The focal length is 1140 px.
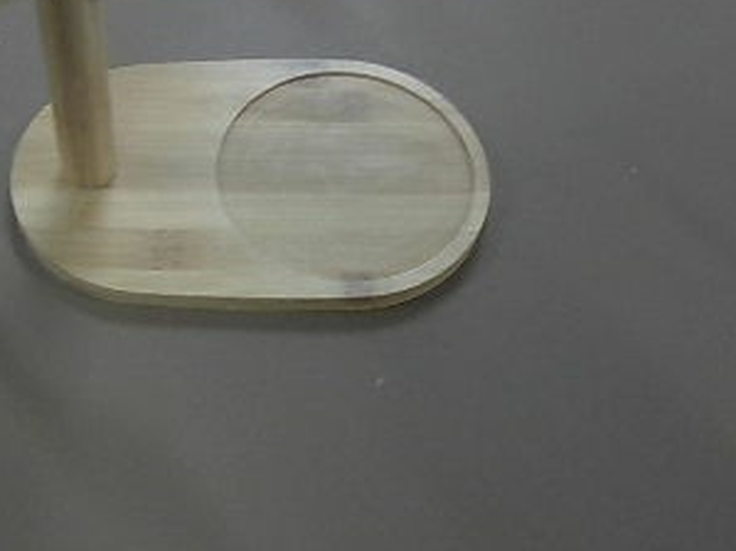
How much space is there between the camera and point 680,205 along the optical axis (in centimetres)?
55.5

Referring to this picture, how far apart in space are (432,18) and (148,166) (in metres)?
0.179

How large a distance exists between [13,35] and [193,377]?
0.211 meters

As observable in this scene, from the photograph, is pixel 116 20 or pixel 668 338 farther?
pixel 116 20

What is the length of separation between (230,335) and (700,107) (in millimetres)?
275

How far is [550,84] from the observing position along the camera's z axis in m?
0.586

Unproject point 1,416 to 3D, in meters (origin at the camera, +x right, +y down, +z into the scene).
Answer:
(-0.146, 0.056, 0.456)

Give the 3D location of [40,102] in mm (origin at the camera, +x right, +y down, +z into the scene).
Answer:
(-157, -83, 542)

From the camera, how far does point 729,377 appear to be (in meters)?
0.508

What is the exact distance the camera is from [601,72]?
0.595 m

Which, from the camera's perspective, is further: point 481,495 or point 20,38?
point 20,38

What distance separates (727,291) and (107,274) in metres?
0.280

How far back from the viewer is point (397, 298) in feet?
1.652

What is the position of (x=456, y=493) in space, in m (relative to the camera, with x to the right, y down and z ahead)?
(0.035, 0.087, 0.462)

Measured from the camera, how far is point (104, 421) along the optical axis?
1.510ft

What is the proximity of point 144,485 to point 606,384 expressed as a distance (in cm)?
19.9

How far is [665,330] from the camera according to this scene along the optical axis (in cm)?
51.6

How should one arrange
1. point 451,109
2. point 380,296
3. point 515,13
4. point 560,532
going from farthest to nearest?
point 515,13 > point 451,109 > point 380,296 > point 560,532

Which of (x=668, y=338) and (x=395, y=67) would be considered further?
(x=395, y=67)

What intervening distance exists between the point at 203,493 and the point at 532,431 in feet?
0.452

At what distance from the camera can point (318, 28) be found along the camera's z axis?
0.588 metres

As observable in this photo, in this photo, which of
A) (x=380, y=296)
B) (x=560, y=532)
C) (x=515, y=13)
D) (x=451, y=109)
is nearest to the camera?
(x=560, y=532)

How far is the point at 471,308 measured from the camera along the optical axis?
509 millimetres
